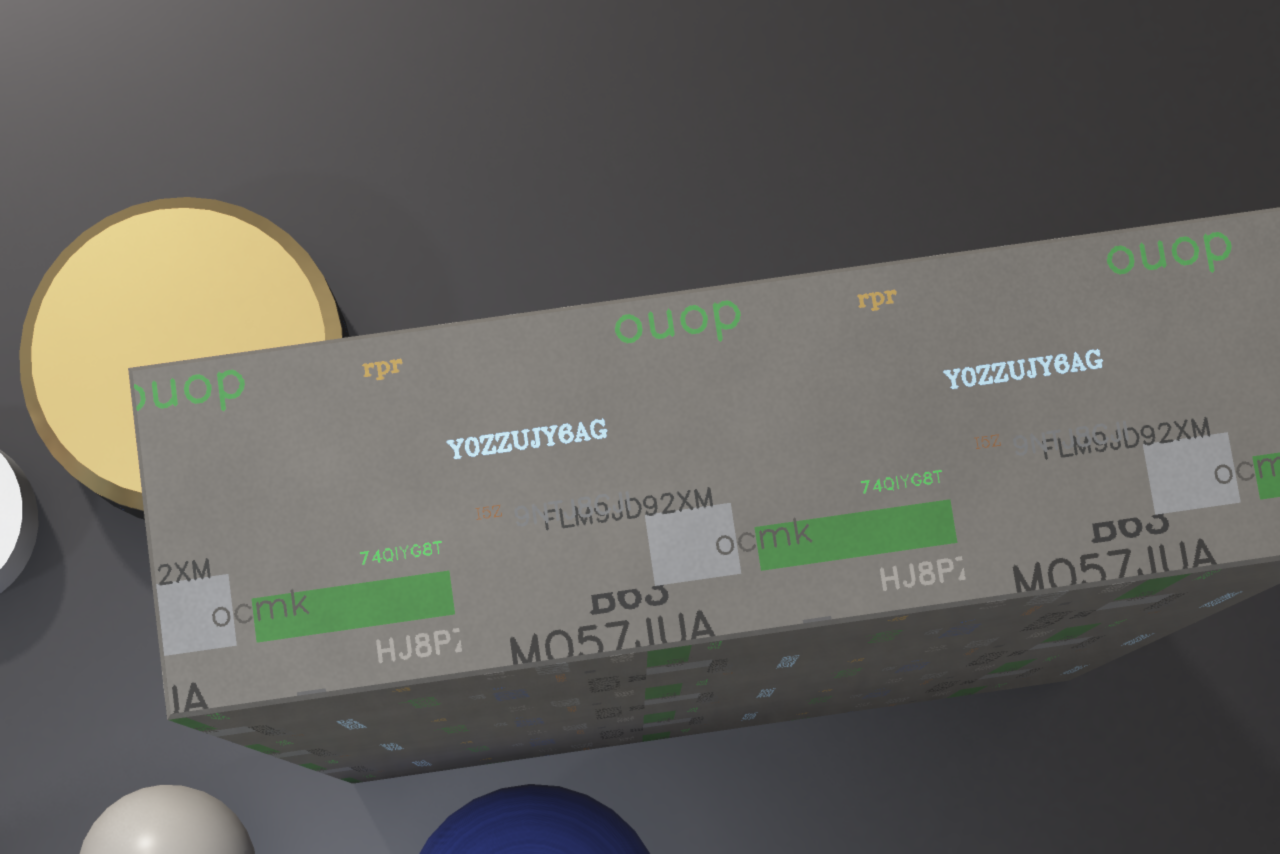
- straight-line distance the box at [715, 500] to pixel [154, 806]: 28.1 cm
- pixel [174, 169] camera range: 72.5 cm
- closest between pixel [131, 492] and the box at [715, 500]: the box at [715, 500]
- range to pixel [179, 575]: 42.2 cm
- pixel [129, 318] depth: 68.1 cm
